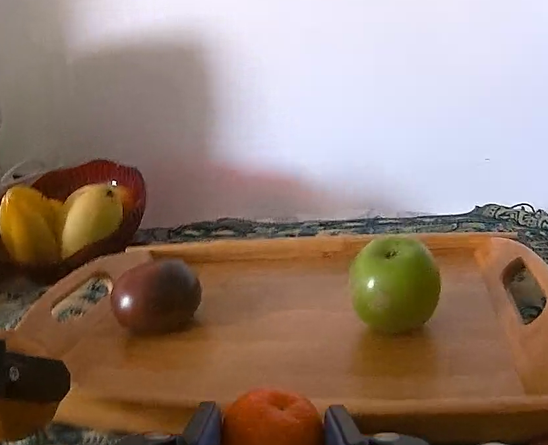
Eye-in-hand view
Operator: Depth of the spot at (539, 235) from the viewer (cm)?
Robot: From where the picture was taken, the spot at (539, 235) is about 48 centimeters away.
Operator: Range to the spot at (121, 326) (cm)?
Robot: The distance from the camera to the spot at (121, 326) is 36 centimeters.
Operator: Check whether the distance from the camera to the spot at (413, 331) is below 40 centimeters. (yes/no)
Robot: yes
Operator: Which is the closer of the two, the spot at (254, 288) or the spot at (294, 110)?
Robot: When the spot at (254, 288) and the spot at (294, 110) are compared by distance to the camera, the closer is the spot at (254, 288).
Operator: What depth does the camera see the spot at (303, 256) at (cm)?
Robot: Seen from the camera, the spot at (303, 256) lies at a depth of 45 centimeters.
Operator: Depth estimate for the spot at (416, 34), please. Use cm.
Robot: The distance between the lens and the spot at (416, 34) is 64 centimeters.
